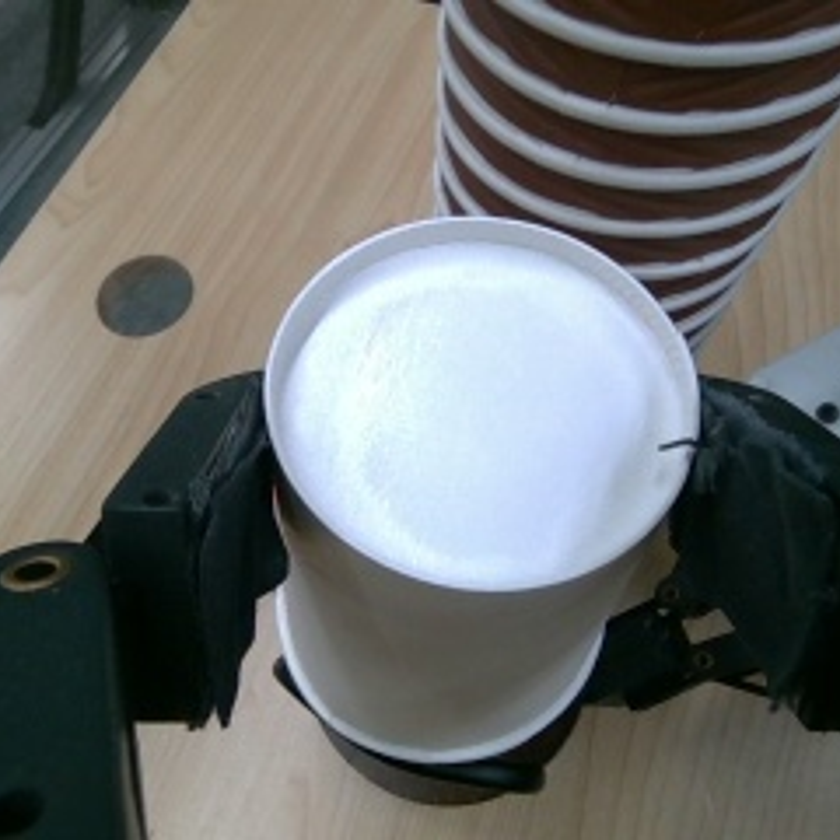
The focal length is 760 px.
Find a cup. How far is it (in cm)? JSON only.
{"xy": [484, 383], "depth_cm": 10.0}
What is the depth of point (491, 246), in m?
0.116
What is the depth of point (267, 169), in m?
0.416
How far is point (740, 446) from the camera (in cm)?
8.7
